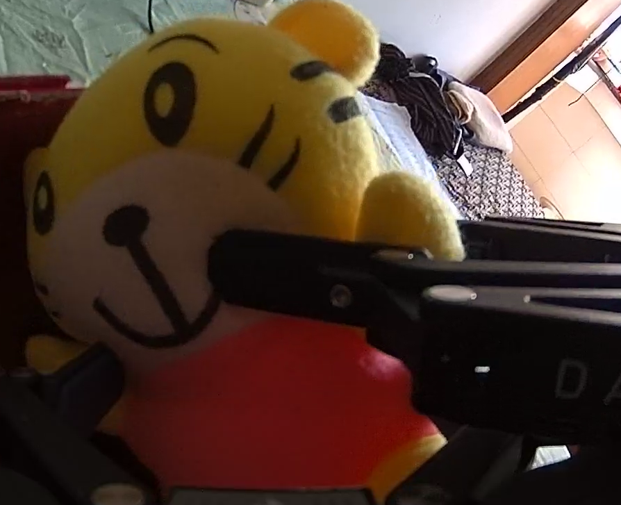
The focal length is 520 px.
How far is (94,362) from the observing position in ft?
0.384

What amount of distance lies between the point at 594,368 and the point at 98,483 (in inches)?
2.71

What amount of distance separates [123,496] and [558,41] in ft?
5.329

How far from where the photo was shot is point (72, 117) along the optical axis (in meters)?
0.129

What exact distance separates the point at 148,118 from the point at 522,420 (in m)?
0.104

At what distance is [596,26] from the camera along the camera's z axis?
4.524 feet

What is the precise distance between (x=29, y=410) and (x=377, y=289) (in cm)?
6.8

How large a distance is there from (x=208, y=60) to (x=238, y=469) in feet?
0.334

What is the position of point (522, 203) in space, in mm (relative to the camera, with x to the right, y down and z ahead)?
(537, -118, 1225)

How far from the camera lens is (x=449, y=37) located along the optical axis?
44.97 inches

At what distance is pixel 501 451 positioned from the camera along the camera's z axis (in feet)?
0.248

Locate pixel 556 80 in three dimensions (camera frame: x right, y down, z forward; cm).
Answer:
(85.8, -57.3, 156.5)

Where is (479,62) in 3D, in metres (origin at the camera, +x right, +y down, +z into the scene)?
(0.494, -0.535, 1.360)

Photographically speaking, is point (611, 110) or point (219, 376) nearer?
point (219, 376)

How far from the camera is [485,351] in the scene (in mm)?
68

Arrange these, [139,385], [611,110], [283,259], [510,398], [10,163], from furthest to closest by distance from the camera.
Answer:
[611,110] > [10,163] > [139,385] > [283,259] > [510,398]

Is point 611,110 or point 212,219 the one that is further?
point 611,110

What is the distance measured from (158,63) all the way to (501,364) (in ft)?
0.340

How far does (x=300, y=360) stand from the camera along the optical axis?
123mm

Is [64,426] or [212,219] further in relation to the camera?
[212,219]

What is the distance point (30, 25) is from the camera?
1.133ft

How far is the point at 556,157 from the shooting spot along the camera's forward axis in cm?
247.8

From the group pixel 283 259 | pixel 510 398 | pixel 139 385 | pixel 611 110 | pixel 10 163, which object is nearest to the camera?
pixel 510 398
